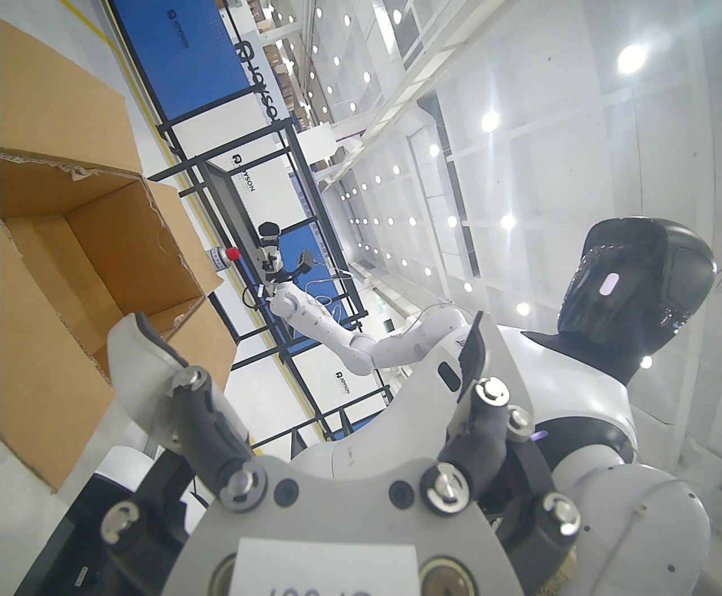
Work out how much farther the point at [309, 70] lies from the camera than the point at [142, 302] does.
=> 5579 mm
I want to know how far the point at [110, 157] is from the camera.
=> 347 mm
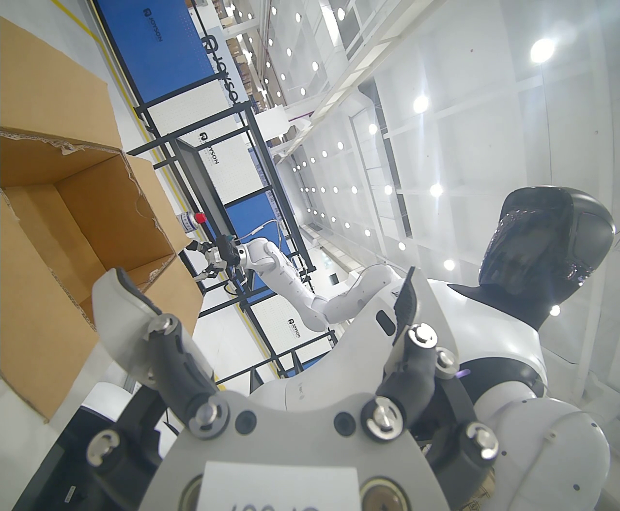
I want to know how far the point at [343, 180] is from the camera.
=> 6929 mm
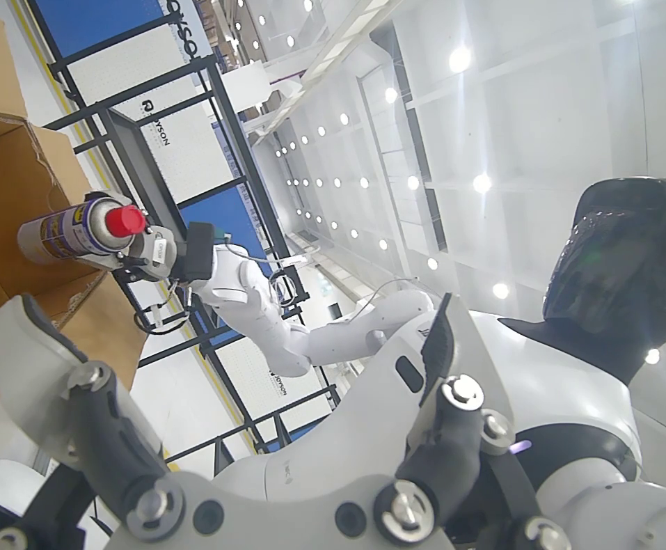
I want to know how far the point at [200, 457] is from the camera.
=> 1799 mm
